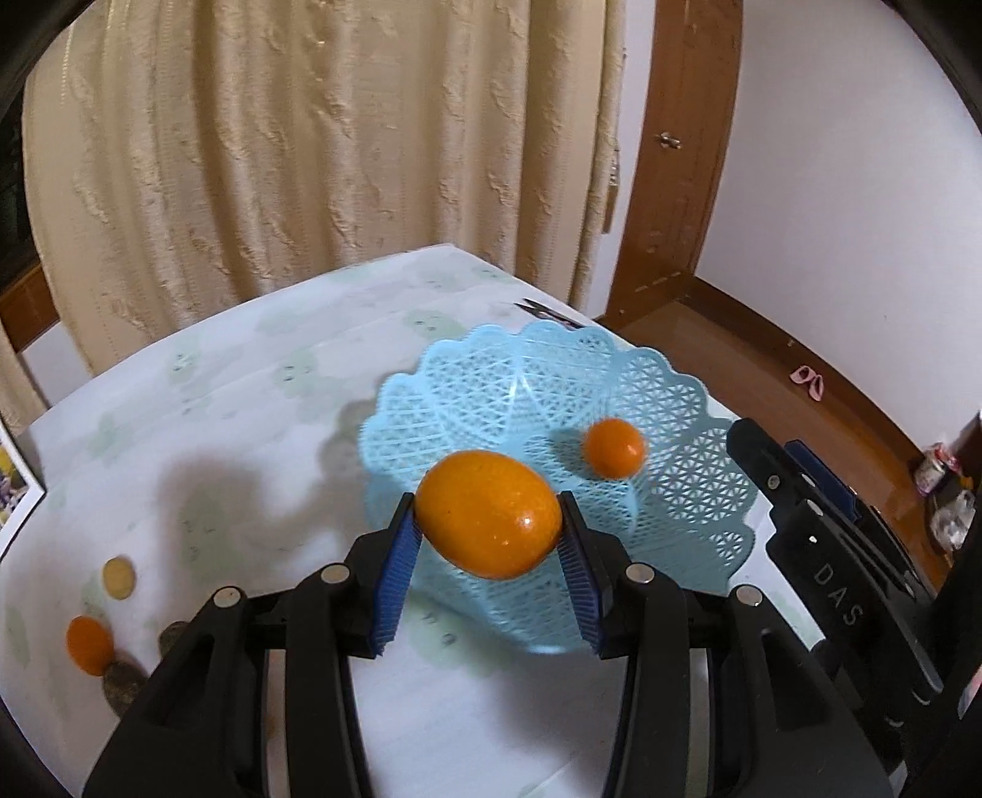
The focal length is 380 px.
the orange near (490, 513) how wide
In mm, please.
45 mm
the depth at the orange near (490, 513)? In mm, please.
103 mm
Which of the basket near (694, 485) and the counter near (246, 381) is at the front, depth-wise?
the basket
